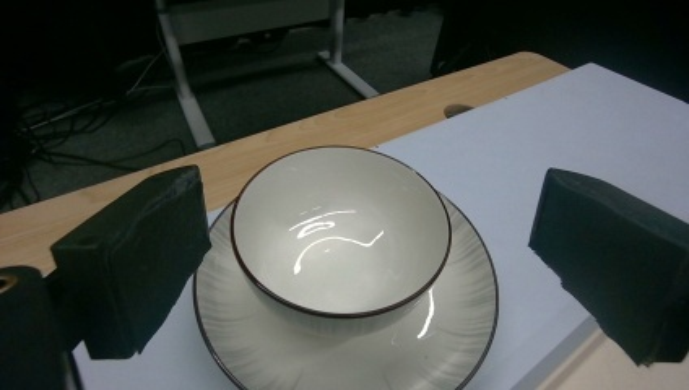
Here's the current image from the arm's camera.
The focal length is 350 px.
Input: In this picture, how far from the camera is the bowl near column 342, row 236?
Output: Approximately 24.8 cm.
Input: How much distance separates the camera from point column 296, row 96?
Output: Approximately 160.3 cm.
Input: Estimate how far from the lens point column 405, row 353 is.
Output: Approximately 20.2 cm.
Input: What distance separates point column 288, row 371 from the camera?
Output: Approximately 18.8 cm.
Input: Is the distance from the camera to point column 525, row 43 greater than the distance to point column 488, row 121?
Output: Yes.
Input: Which sits further from the lens, point column 82, row 99 or point column 351, row 298?
Output: Point column 82, row 99.
Input: how far is it the bowl near column 342, row 236 to point column 351, row 298
Output: Approximately 4.4 cm.
Input: Estimate how far point column 488, row 121 lies from point column 288, row 371 in the physical scene.
Output: Approximately 32.8 cm.
